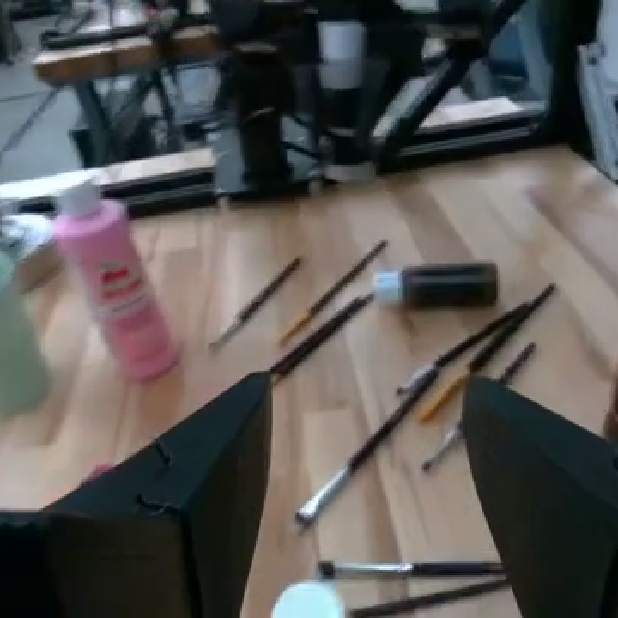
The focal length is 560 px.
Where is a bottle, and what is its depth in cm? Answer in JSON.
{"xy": [95, 241], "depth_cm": 36.6}
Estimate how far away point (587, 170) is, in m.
0.619
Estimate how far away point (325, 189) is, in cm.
66.4
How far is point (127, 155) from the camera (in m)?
1.784
